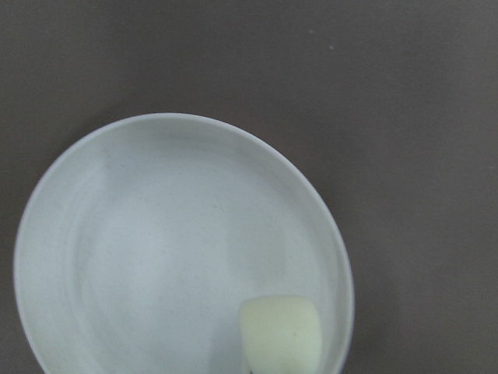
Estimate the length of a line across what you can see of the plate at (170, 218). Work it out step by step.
Real span ≈ 18.9 cm
Edge pixels: (16, 243), (342, 243)
Span in pixels = 342 - 16 = 326 px
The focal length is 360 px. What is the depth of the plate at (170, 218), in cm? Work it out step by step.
Distance = focal length × real span / span in pixels = 360 × 18.9 / 326 = 20.9 cm
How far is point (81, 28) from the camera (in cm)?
22.4
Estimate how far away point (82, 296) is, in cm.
23.1
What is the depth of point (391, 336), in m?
0.212
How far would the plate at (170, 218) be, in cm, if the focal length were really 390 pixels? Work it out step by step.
Distance = focal length × real span / span in pixels = 390 × 18.9 / 326 = 22.6 cm
